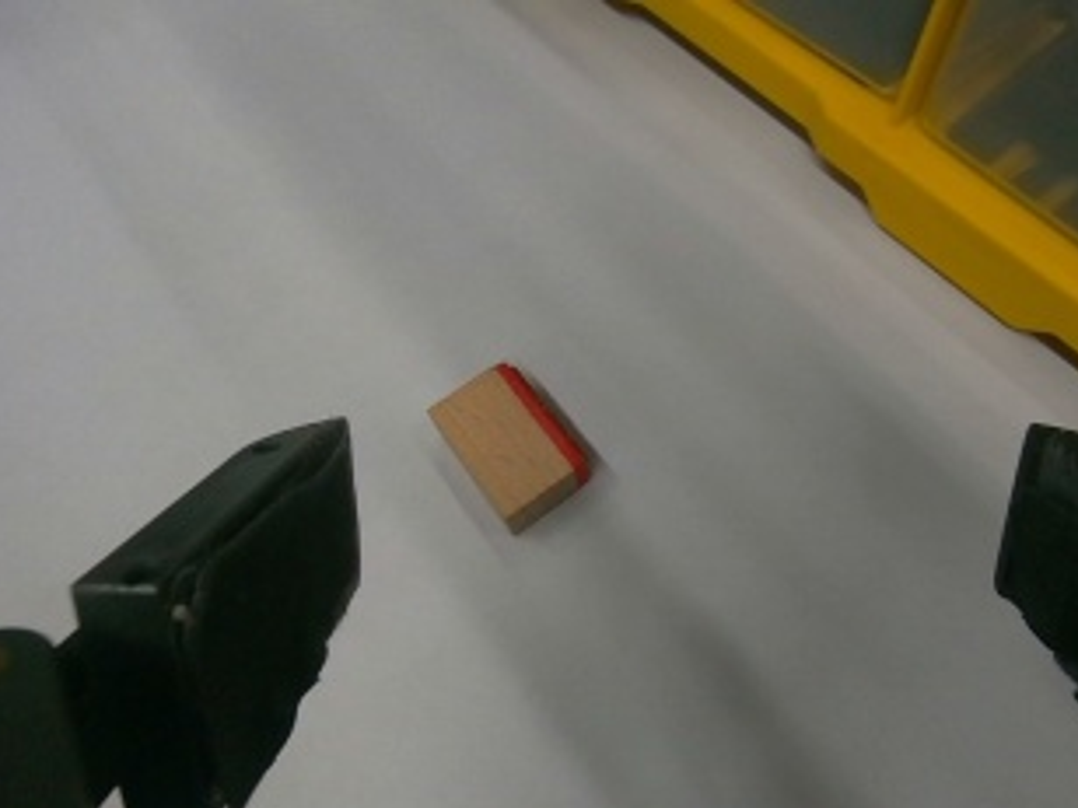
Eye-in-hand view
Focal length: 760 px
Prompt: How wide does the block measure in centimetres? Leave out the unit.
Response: 3

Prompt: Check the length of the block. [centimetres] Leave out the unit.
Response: 4

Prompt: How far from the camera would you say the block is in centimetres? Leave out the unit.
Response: 18

